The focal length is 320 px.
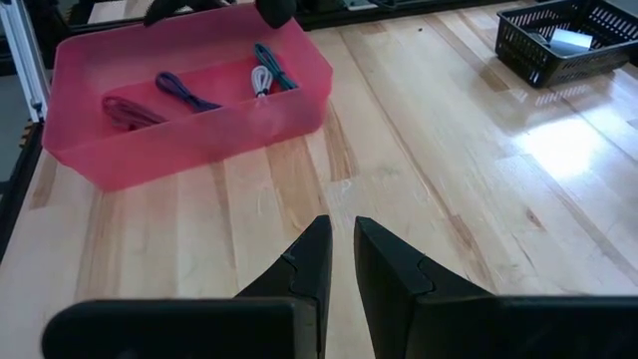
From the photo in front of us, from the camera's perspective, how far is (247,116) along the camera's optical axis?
0.974 feet

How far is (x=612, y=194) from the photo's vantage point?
299 mm

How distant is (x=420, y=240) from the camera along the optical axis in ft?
0.898

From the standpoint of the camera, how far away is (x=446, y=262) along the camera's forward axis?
0.858ft

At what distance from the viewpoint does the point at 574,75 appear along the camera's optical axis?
15.30 inches

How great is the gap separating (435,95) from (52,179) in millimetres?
423

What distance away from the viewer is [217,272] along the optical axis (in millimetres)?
259

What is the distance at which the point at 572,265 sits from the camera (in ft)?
0.847

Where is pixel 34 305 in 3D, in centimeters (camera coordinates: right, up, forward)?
(-21.4, -9.7, 24.4)

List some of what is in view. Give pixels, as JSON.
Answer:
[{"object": "white cable", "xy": [261, 80]}]

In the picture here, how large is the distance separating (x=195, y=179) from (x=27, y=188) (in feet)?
0.537

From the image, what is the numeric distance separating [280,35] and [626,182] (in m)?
0.404

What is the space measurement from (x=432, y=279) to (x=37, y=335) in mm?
293

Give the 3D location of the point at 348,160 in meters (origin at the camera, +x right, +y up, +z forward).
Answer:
(0.032, 0.018, 0.330)

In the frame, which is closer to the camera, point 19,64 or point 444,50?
point 19,64

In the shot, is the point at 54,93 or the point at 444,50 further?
the point at 444,50

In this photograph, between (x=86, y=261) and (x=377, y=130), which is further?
(x=377, y=130)

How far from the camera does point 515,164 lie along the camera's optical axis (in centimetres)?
32.3
